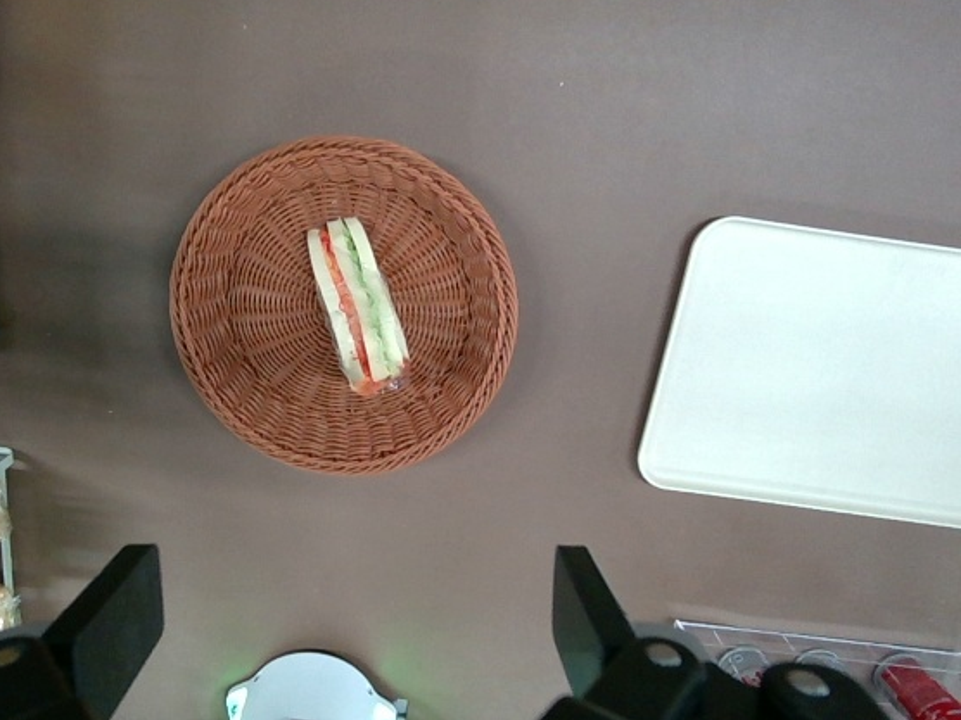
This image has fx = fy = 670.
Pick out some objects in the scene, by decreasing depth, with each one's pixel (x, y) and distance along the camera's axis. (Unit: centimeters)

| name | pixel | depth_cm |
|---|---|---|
| white tray | [802, 366] | 62.0 |
| brown wicker basket | [253, 339] | 61.7 |
| wrapped sandwich | [365, 327] | 51.4 |

